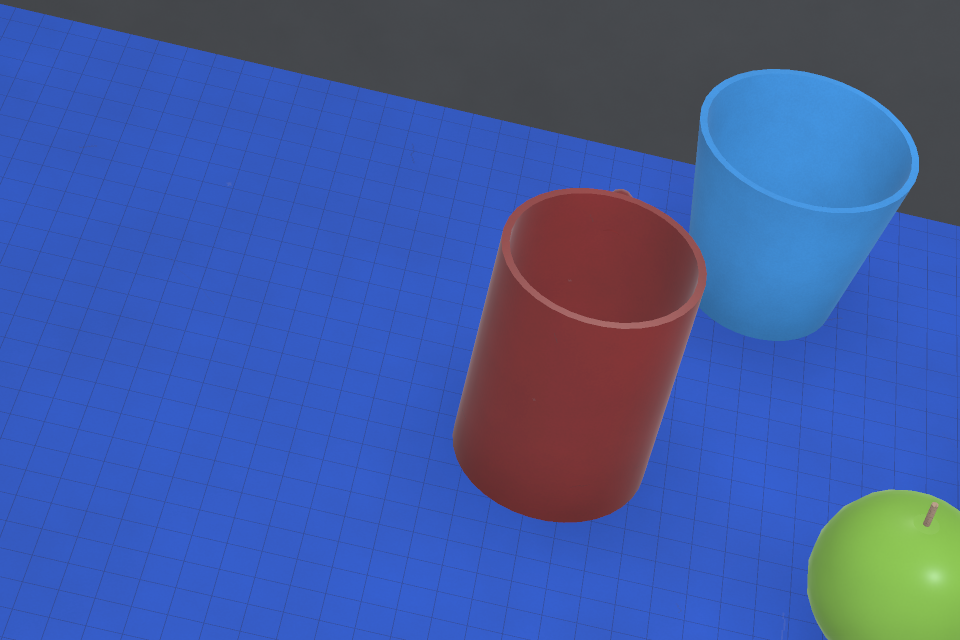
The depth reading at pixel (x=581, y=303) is 38.5 inches.
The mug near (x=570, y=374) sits 35.7 inches from the camera.
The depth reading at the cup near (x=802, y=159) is 42.2 inches.
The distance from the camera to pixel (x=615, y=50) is 52.3 inches.
